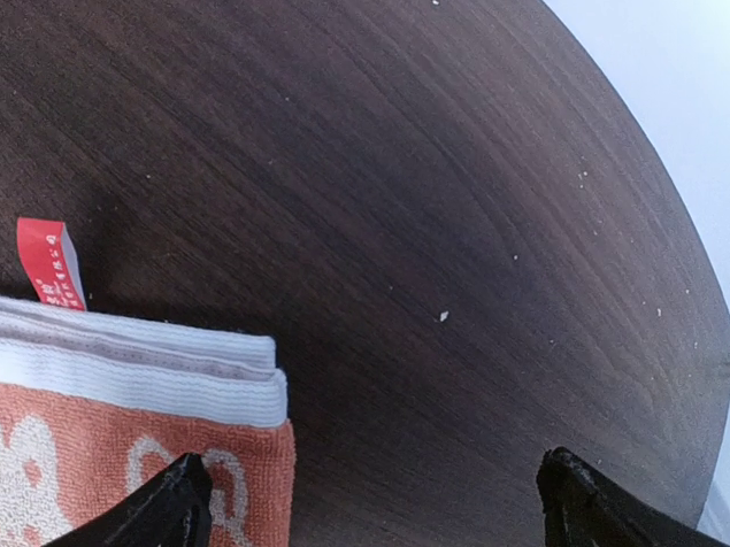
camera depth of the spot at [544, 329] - 18.5 centimetres
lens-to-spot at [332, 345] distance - 13.7 centimetres
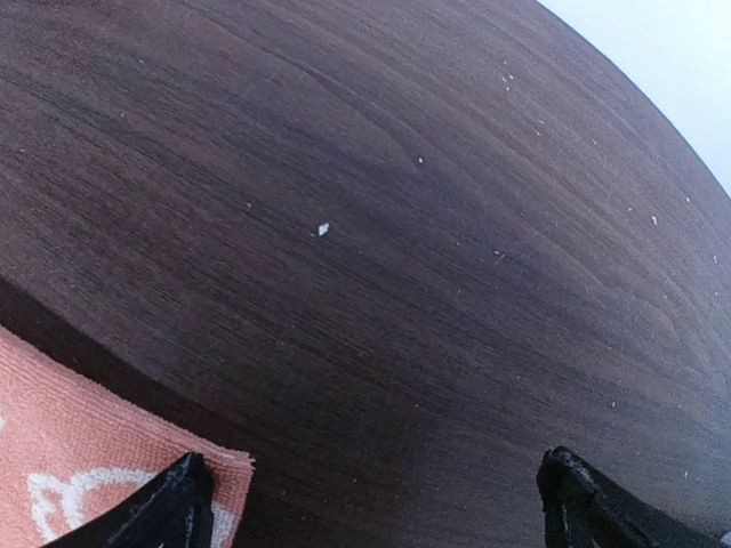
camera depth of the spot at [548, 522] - 8.2 centimetres
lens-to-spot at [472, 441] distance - 13.0 centimetres
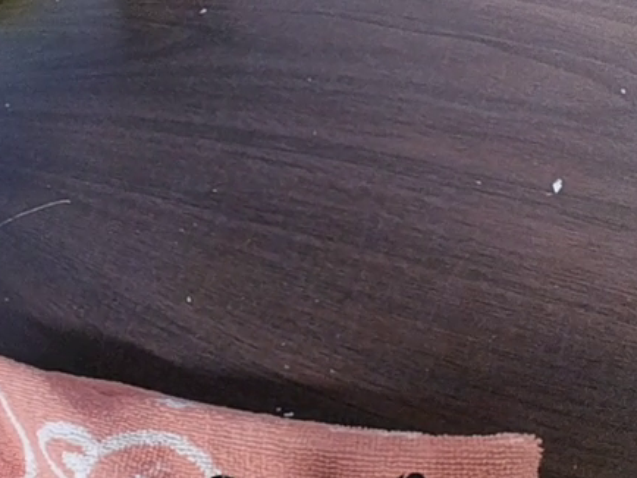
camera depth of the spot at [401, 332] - 14.7 centimetres
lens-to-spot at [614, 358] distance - 12.5 centimetres
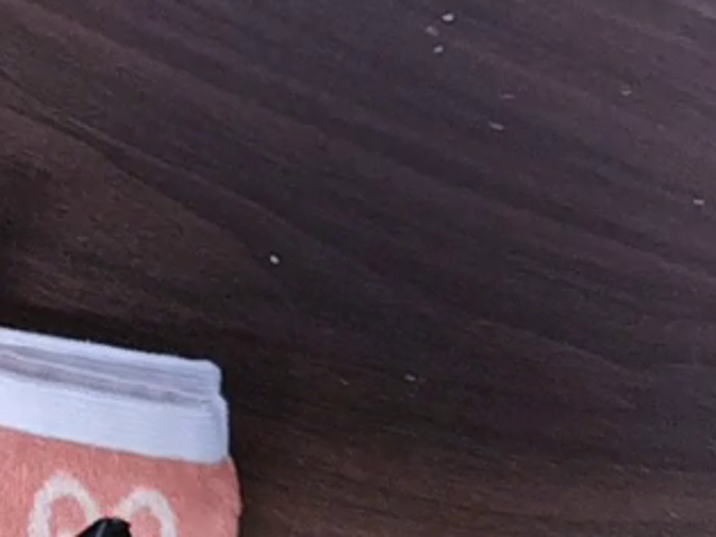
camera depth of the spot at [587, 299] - 23.4 centimetres
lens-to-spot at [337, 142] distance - 22.5 centimetres
